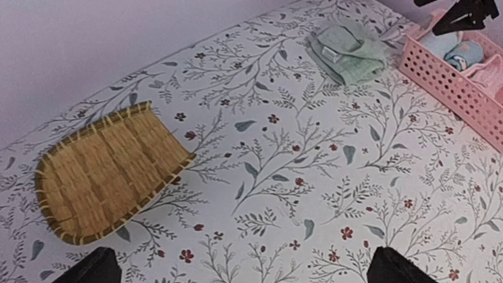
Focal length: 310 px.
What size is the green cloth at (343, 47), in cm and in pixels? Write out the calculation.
Physical span ≈ 12.7 cm
Edges: (324, 28), (373, 77)
Span in pixels = √((373 - 324)² + (77 - 28)²) = 69 px
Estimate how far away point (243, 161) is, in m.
0.415
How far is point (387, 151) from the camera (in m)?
0.424
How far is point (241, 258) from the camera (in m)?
0.329
